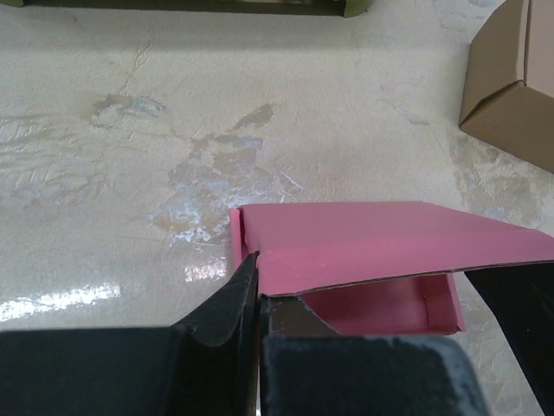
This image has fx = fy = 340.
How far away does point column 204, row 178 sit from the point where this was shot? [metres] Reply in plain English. From the viewpoint of this photo, point column 204, row 178 is 0.218 m away.
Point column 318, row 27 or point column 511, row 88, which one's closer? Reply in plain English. In the comparison between point column 511, row 88 and point column 318, row 27, the closer to the camera is point column 511, row 88.
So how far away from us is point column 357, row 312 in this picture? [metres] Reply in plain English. Point column 357, row 312 lies at roughly 0.210 m from the camera.
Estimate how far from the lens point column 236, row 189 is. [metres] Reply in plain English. Point column 236, row 189 sits 0.221 m from the camera.
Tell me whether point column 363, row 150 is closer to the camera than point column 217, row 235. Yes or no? No
